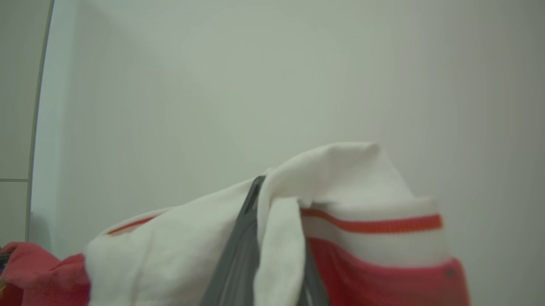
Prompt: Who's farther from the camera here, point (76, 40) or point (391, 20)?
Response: point (76, 40)

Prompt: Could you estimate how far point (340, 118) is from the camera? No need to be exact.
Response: 42 cm

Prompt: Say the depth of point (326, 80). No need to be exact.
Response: 42 cm

